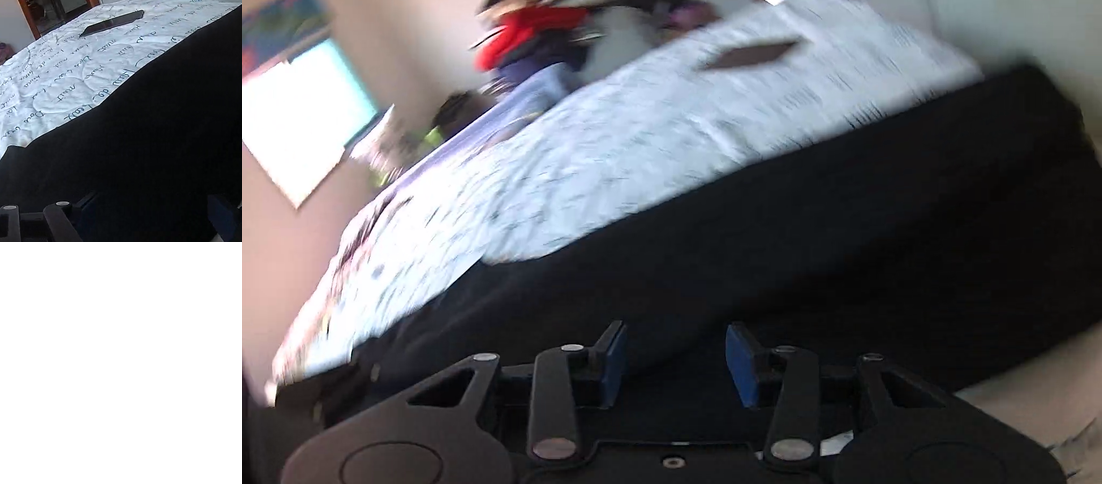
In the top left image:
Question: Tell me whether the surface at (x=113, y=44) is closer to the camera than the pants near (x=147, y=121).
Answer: no

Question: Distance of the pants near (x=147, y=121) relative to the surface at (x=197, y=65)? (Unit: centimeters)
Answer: ~8.7 cm

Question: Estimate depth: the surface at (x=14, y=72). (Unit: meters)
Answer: ~0.574 m

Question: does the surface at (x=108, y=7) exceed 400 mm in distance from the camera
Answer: yes

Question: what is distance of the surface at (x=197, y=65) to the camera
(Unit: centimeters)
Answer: ~24.4 cm

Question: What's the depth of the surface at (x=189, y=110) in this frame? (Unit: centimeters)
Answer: ~20.7 cm

